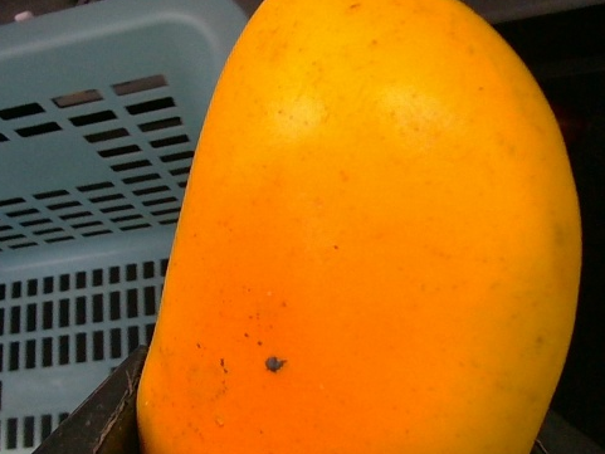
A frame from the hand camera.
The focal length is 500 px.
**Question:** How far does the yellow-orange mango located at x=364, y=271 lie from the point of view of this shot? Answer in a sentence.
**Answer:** The depth is 61 millimeters.

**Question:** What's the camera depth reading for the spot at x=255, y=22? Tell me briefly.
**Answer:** Approximately 76 millimeters.

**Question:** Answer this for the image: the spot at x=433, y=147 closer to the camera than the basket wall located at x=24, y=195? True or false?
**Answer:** true

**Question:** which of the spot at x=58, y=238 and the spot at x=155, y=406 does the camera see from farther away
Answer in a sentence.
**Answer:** It would be the spot at x=58, y=238.

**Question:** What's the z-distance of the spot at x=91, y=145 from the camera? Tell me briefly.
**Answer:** About 256 millimeters.

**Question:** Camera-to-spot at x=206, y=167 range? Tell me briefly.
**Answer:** About 71 millimeters from the camera.

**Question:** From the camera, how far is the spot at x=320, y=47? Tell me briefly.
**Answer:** Somewhere near 66 millimeters.

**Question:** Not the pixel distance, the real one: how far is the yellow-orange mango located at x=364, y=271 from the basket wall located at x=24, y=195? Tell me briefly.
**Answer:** Around 292 millimeters, point to point.

